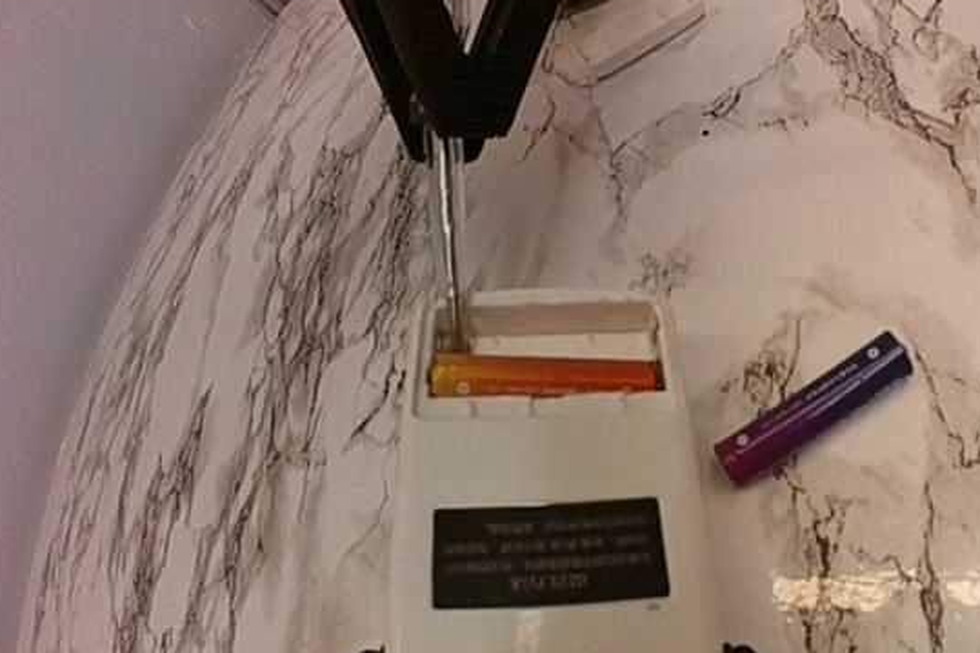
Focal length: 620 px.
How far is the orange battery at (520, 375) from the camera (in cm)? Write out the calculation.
Actual size ≈ 4.4 cm
Endpoints: (430, 374), (660, 378)
Size in pixels = √((660 - 430)² + (378 - 374)²) = 230 px
Depth = focal length × actual size / size in pixels = 620 × 4.4 / 230 = 11.9 cm
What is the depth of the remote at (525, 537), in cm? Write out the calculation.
Actual size ≈ 5.0 cm
Endpoints: (393, 537), (702, 537)
Size in pixels = 702 - 393 = 309 px
Depth = focal length × actual size / size in pixels = 620 × 5.0 / 309 = 10.0 cm
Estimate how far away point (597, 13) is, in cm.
22.9
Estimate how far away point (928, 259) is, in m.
0.117
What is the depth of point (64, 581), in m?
0.324
